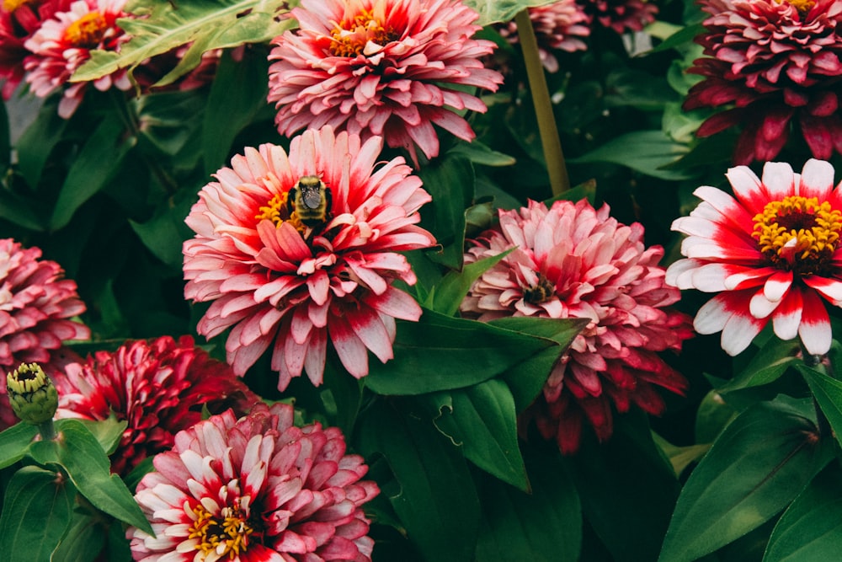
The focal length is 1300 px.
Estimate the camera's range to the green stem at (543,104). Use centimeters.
52.1
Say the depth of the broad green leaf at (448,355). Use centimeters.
39.3
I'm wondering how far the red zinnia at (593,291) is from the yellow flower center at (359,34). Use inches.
4.5
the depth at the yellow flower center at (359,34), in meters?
0.430
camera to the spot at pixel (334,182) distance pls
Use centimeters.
38.9
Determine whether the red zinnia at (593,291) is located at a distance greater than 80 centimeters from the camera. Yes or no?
no
